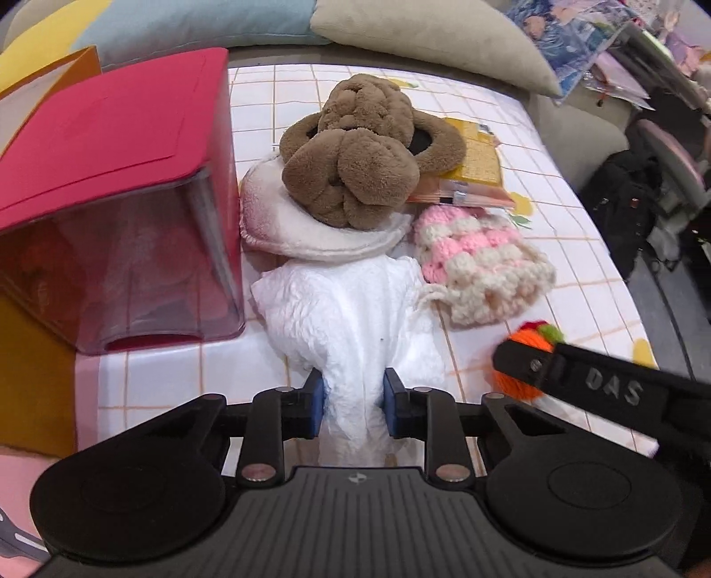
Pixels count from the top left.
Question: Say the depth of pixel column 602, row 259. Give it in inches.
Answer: Approx. 10.5 inches.

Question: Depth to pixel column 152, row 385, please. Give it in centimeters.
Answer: Approx. 15.4 centimeters.

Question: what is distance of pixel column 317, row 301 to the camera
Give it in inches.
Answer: Approx. 6.1 inches.

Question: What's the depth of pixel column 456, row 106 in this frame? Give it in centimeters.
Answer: Approx. 35.2 centimeters.

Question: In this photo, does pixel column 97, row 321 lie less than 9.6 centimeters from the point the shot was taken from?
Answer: Nope.

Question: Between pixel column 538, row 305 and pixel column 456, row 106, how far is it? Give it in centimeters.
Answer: Approx. 27.6 centimeters.

